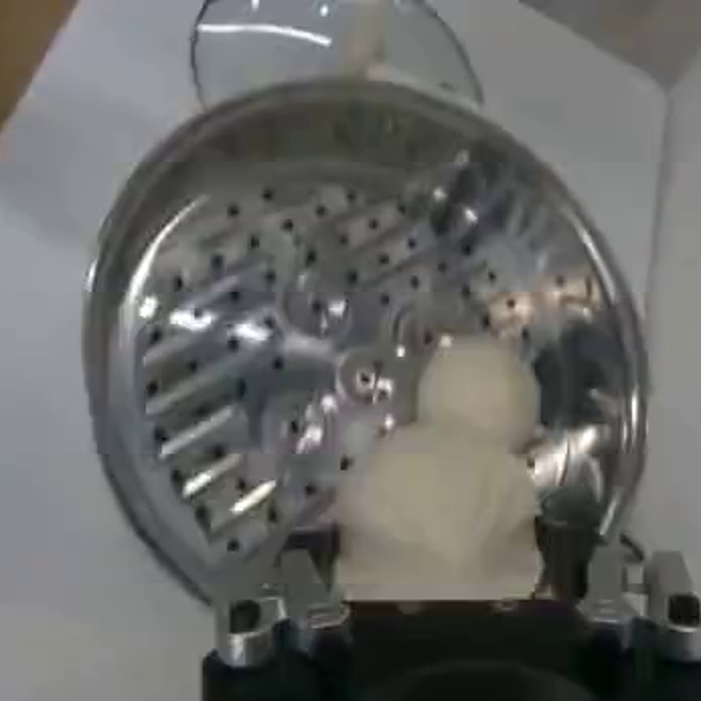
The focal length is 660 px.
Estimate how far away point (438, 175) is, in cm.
42.5
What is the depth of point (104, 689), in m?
0.421
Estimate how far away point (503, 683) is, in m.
0.106
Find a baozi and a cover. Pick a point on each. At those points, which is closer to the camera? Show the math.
Baozi: at (438, 511), depth ~ 19.8 cm
Cover: at (335, 37), depth ~ 63.2 cm
Comparison: 19.8 < 63.2
Closer to the camera: baozi
